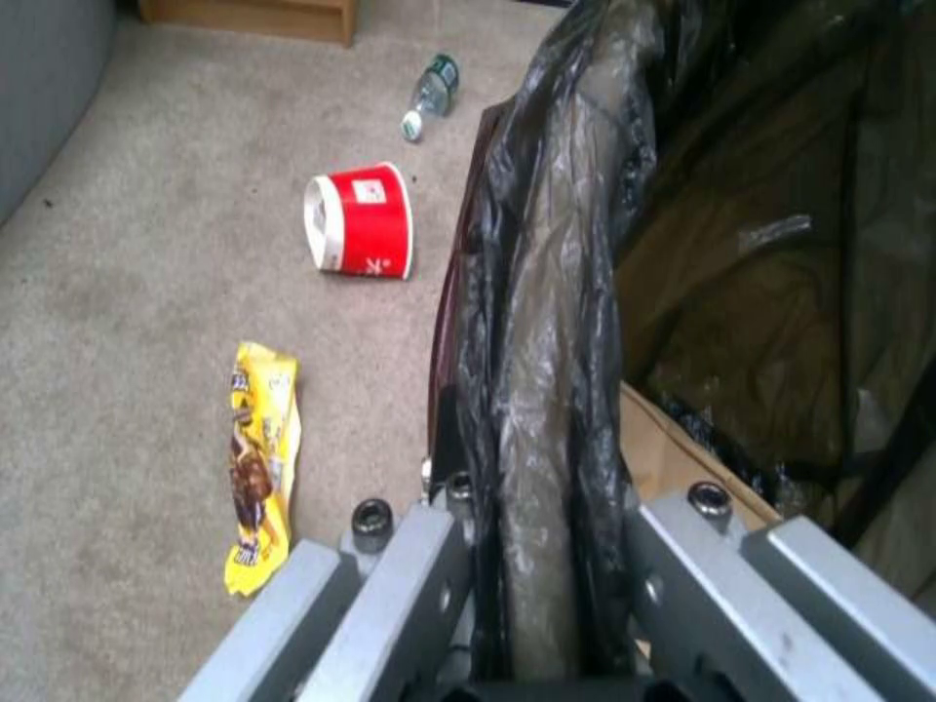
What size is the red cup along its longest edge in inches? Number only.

5.5

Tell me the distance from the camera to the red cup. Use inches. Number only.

22.8

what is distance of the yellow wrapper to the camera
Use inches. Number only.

17.5

